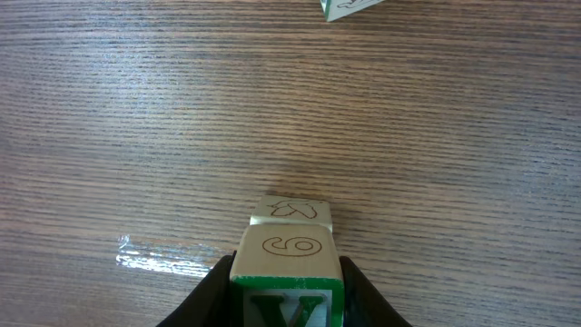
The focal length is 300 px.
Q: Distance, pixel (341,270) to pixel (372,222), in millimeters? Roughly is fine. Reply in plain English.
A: Straight line: 57 mm.
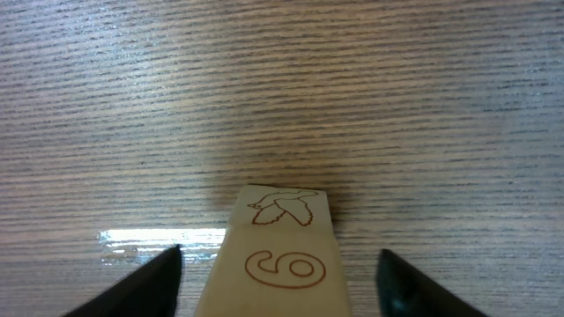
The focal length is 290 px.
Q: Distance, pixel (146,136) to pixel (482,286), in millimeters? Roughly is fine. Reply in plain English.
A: Straight line: 144 mm.
